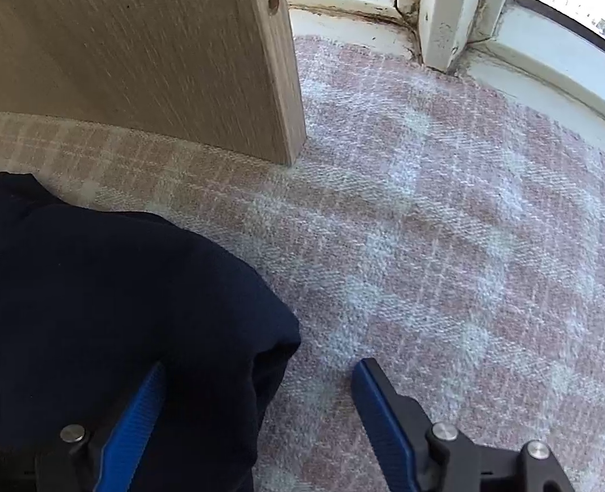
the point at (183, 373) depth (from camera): 10 centimetres.
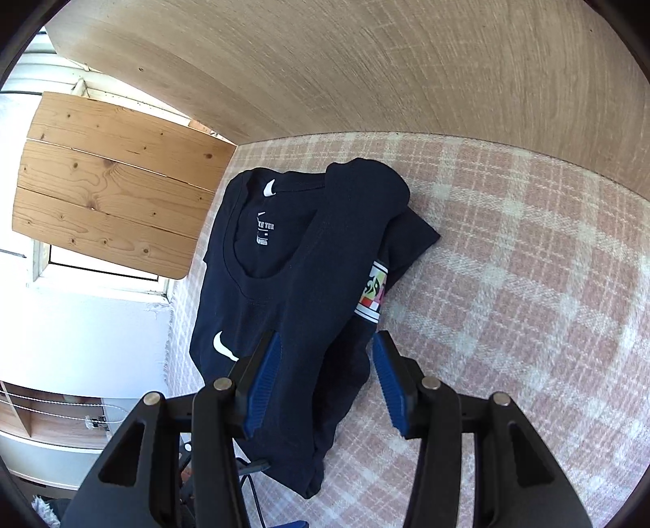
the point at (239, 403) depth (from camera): 7 centimetres.
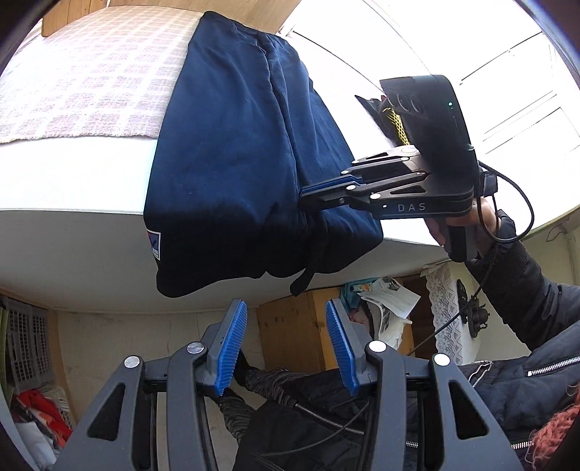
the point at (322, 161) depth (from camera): 26 centimetres.
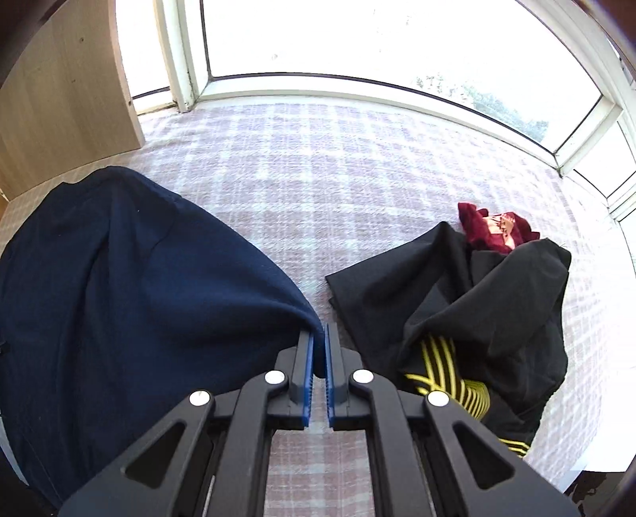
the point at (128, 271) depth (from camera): 16 centimetres.
